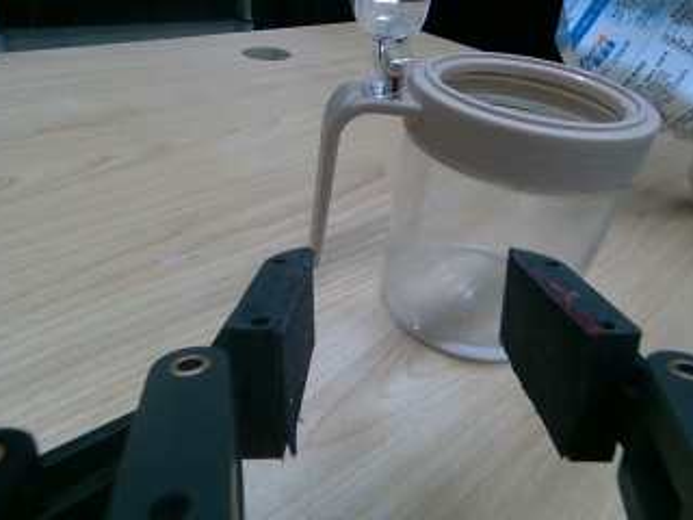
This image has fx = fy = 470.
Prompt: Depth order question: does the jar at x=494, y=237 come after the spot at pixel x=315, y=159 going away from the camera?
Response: No

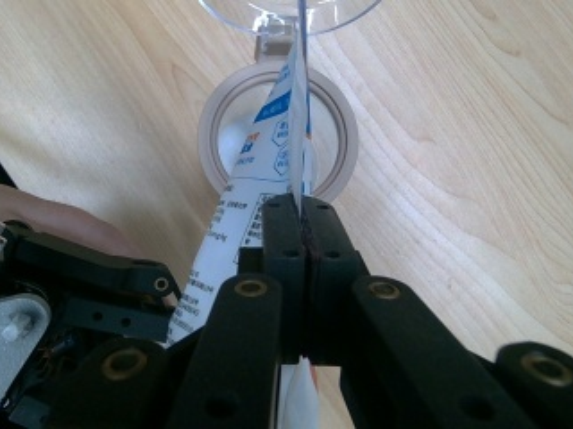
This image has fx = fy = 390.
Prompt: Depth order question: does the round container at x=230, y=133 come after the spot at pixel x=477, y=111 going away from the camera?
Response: No

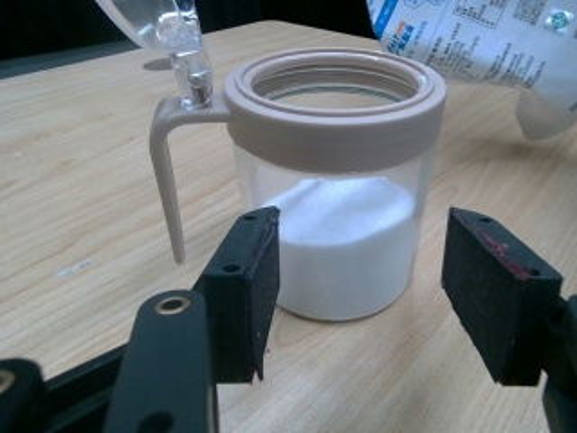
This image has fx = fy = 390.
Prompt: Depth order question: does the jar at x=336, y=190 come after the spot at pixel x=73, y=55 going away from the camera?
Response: No

